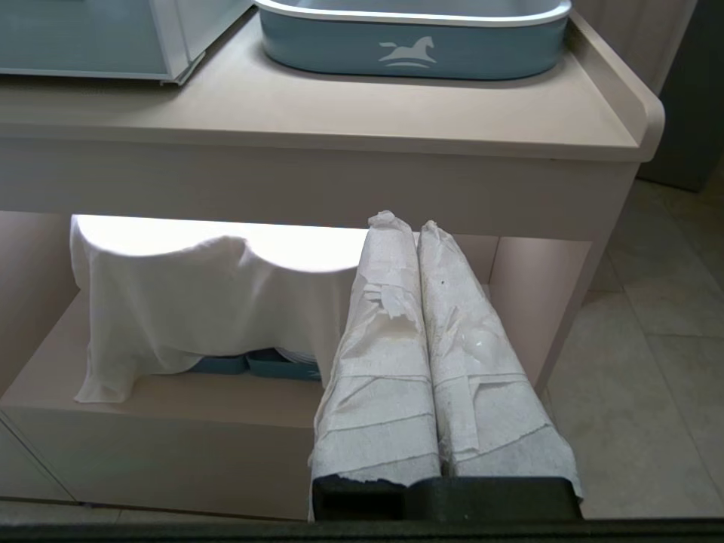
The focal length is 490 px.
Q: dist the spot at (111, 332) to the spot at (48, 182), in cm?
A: 34.0 cm
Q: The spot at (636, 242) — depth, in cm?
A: 166.0 cm
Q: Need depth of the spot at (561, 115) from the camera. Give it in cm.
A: 44.2 cm
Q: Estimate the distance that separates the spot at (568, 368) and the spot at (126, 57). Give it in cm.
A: 123.8 cm
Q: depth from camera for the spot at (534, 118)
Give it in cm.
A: 43.7 cm
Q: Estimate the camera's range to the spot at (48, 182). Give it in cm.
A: 48.4 cm
